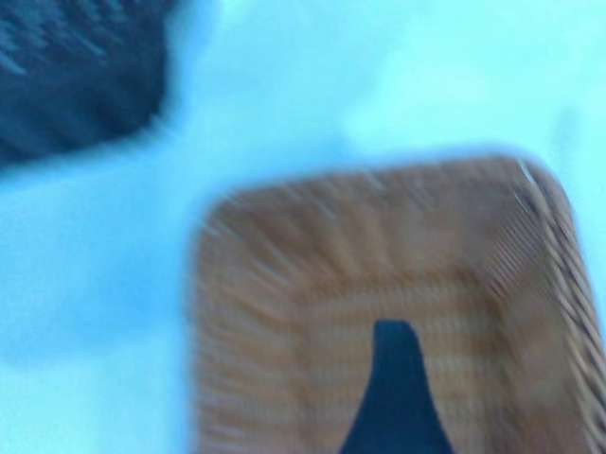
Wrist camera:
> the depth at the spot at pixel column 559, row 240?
Roughly 26.4 centimeters.
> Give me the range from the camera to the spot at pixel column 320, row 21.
Roughly 44.6 centimeters.
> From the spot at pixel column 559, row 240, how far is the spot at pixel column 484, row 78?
Roughly 16.6 centimeters.
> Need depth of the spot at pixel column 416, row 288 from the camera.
Roughly 35.7 centimeters.
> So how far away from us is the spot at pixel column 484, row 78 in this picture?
Roughly 39.1 centimeters.
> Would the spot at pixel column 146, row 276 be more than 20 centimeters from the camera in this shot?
Yes.
